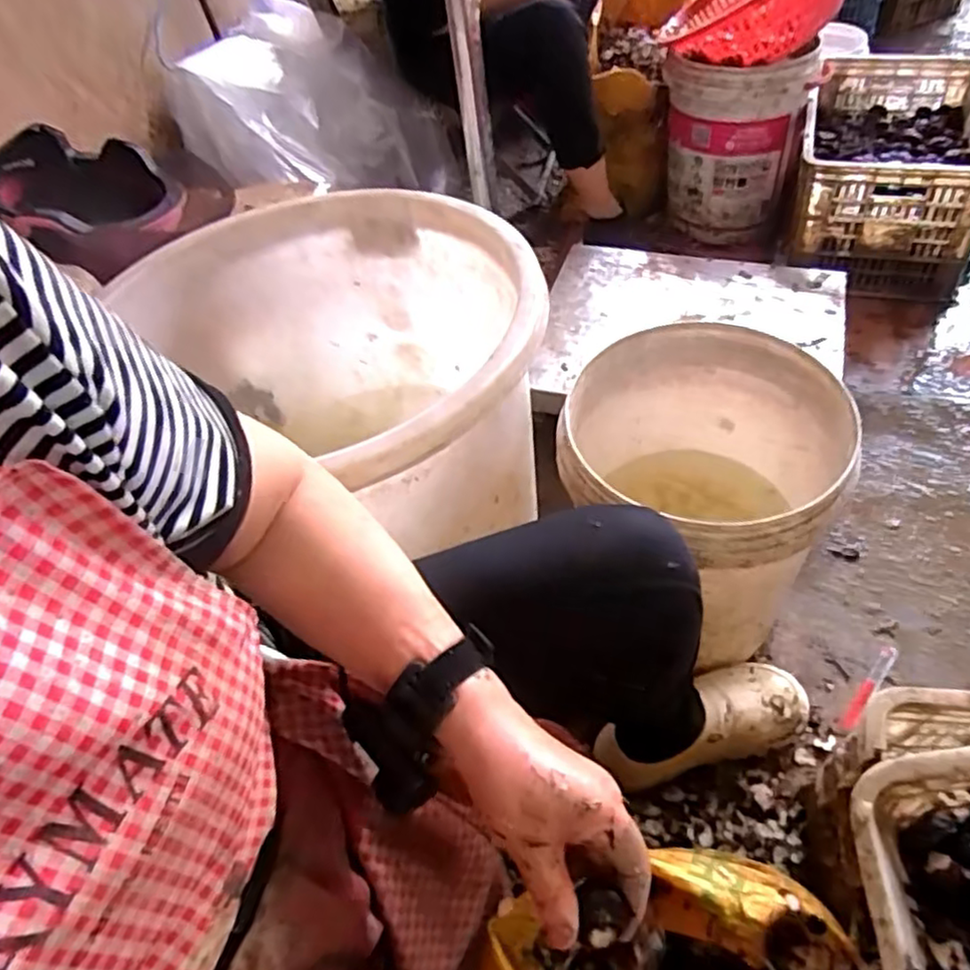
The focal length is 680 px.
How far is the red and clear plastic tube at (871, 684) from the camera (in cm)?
89.5
